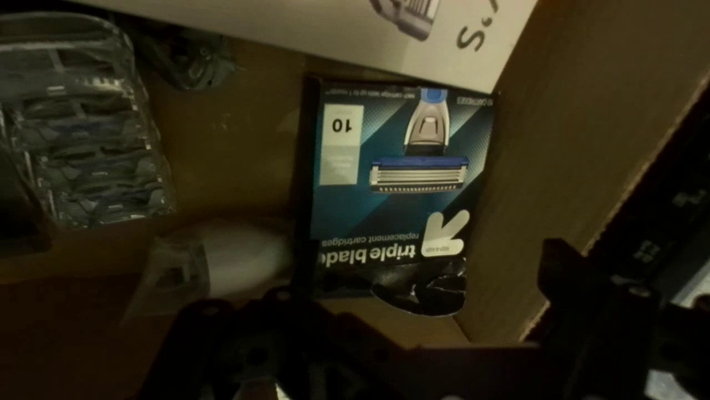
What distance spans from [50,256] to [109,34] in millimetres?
116

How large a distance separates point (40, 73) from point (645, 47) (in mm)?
202

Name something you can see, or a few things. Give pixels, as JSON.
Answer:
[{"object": "clear pack", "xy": [94, 133]}]

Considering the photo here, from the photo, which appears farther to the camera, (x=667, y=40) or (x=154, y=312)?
(x=154, y=312)

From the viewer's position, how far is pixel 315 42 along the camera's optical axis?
0.144 m

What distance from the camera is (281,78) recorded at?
0.578ft

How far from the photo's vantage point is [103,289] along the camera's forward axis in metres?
0.205

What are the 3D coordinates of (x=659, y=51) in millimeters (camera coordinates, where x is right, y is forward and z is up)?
(102, 137, 51)

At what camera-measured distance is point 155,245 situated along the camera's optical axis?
0.648 ft

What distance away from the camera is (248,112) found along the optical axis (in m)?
0.181

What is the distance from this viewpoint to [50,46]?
128 millimetres

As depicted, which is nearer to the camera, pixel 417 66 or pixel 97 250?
pixel 417 66

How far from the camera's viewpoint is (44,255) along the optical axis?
0.619 feet

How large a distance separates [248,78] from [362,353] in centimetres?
13.0

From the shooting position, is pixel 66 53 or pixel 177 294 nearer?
pixel 66 53

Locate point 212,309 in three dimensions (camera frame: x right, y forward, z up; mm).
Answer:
(-38, 106, -28)

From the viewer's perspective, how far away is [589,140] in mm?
162

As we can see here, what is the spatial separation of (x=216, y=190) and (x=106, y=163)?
49 mm
